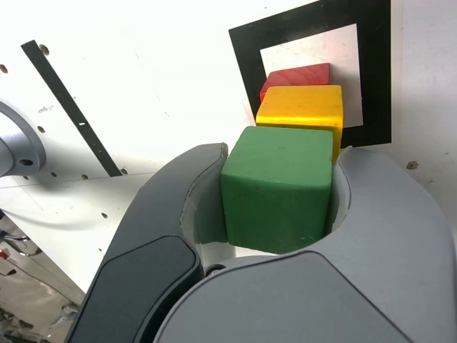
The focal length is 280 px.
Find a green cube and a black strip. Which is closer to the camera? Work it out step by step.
Green cube: pixel (276, 173), depth ≈ 9.9 cm
Black strip: pixel (40, 62), depth ≈ 25.3 cm
Comparison: 9.9 < 25.3
Answer: green cube
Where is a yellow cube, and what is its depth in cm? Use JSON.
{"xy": [289, 106], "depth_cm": 13.6}
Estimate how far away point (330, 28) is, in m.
0.17
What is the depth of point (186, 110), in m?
0.24
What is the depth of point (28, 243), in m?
2.24
